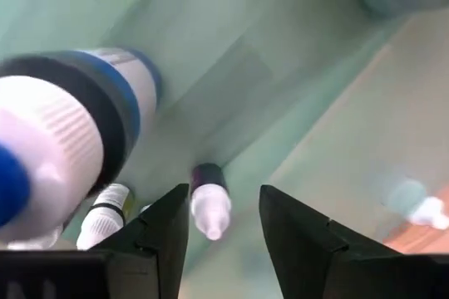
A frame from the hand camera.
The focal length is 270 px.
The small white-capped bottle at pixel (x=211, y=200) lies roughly 1 centimetre from the fingertips.
